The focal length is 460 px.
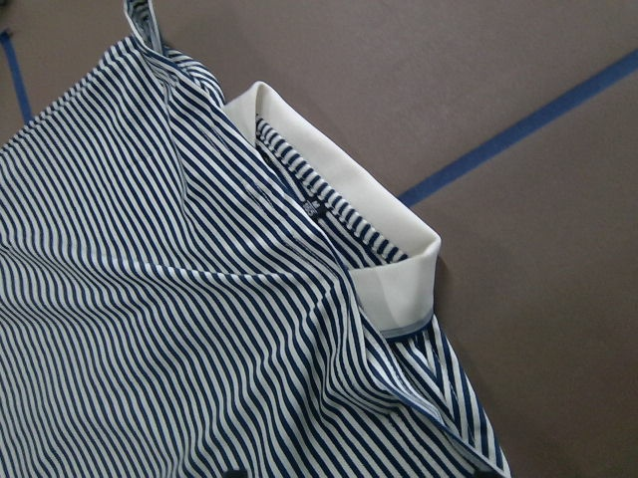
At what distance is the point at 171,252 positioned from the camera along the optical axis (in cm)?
30.3

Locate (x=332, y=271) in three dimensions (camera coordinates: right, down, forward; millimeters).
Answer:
(7, 19, 259)

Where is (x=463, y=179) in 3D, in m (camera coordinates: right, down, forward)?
(0.079, -0.032, 0.256)

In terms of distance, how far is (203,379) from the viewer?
0.903 feet

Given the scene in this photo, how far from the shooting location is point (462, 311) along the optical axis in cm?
24.2

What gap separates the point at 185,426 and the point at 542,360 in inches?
7.88

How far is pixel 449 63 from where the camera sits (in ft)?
0.90

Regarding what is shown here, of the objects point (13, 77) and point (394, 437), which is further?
point (13, 77)

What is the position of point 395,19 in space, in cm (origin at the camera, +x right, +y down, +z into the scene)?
(4.8, -13.9, 29.2)

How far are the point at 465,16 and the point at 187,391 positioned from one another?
0.28 meters

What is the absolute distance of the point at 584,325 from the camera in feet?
0.73

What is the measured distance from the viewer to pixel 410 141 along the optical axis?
0.891 ft

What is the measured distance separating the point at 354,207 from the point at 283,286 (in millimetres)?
61

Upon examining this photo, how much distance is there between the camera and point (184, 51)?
0.35 m

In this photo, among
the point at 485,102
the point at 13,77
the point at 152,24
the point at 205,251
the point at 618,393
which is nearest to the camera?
the point at 618,393

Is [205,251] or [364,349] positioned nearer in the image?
[364,349]

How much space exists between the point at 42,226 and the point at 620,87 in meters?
0.38

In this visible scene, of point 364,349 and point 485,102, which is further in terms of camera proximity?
point 485,102

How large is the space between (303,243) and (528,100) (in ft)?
0.48

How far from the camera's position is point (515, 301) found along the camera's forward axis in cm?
23.4

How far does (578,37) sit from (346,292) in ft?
0.62

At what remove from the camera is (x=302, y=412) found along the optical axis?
0.25 meters

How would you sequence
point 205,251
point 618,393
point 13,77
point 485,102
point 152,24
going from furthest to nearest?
point 13,77, point 152,24, point 205,251, point 485,102, point 618,393
